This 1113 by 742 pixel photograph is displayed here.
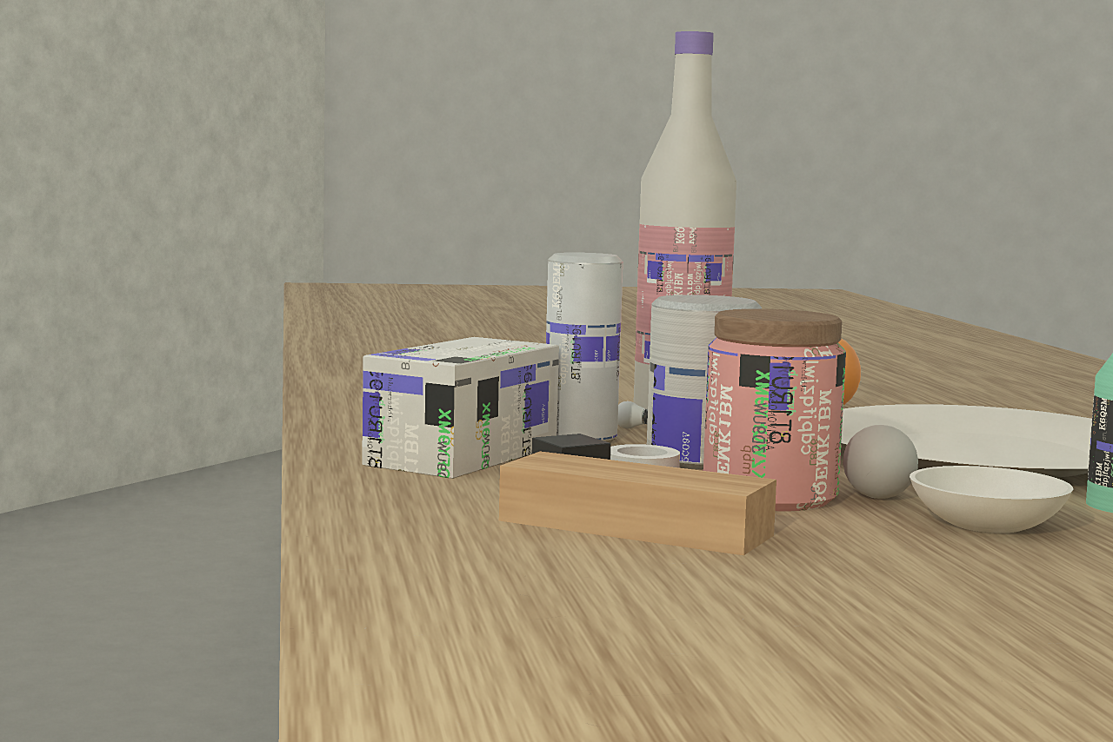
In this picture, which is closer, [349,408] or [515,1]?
[349,408]

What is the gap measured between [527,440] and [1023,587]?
393mm

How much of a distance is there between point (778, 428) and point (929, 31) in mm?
3120

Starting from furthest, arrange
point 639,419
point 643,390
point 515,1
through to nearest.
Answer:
point 515,1 > point 643,390 > point 639,419

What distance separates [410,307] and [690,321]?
1.045 metres

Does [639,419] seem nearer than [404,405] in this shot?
No

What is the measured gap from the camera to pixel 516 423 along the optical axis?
1.064 meters

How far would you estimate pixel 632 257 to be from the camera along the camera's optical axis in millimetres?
4298

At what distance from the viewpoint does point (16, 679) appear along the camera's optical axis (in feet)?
8.813

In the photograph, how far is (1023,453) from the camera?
111.7cm

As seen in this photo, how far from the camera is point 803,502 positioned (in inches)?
36.70

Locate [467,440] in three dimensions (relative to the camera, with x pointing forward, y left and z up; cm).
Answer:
(101.2, 5.7, -4.5)

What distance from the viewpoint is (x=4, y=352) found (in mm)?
3820

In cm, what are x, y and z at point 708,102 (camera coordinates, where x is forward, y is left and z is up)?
(124.8, -11.9, 21.1)

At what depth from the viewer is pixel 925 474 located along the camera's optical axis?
0.940 meters

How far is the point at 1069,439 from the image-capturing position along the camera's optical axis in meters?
1.165

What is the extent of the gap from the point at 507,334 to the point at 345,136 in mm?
3088
